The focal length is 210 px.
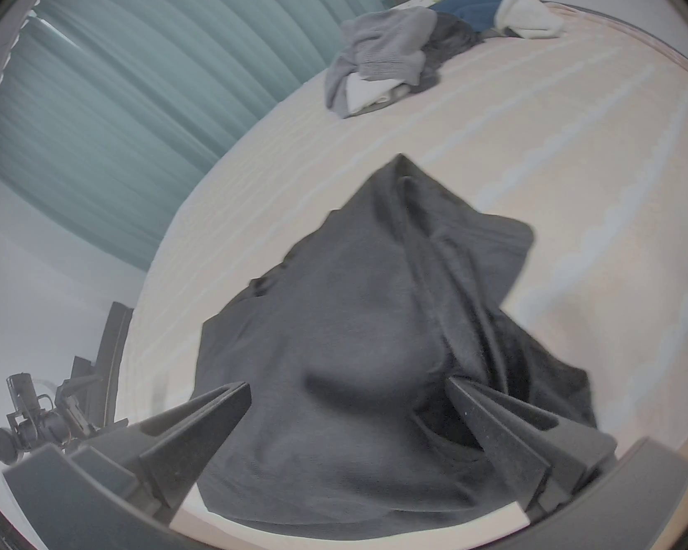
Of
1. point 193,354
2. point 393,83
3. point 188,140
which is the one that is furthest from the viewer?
point 188,140

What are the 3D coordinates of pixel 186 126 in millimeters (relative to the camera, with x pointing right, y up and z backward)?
(-1070, 1014, -1072)

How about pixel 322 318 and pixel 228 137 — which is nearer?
pixel 322 318

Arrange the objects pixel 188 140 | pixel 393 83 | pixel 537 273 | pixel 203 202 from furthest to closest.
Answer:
pixel 188 140 → pixel 203 202 → pixel 393 83 → pixel 537 273

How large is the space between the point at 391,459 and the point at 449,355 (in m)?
0.061

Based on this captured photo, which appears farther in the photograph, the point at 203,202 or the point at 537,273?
the point at 203,202

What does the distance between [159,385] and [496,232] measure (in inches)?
21.14

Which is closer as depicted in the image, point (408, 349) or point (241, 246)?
point (408, 349)

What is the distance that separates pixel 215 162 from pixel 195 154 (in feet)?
0.526

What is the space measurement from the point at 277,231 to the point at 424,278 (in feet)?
0.671

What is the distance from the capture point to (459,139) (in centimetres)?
16.9

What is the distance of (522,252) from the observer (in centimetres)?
10.5

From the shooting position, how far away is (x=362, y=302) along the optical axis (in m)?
0.128

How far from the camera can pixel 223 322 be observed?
0.202m

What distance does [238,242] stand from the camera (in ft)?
1.039

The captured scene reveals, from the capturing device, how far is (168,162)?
120.6cm

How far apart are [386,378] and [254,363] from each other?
103mm

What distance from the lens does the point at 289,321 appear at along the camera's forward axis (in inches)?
5.96

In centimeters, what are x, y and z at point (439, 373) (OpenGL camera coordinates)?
(4.7, -4.8, -9.4)

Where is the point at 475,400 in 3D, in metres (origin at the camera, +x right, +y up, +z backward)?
(0.049, -0.047, -0.066)

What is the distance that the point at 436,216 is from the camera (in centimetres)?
13.1

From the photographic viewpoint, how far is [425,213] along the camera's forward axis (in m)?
0.133

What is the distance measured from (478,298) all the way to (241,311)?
0.195m
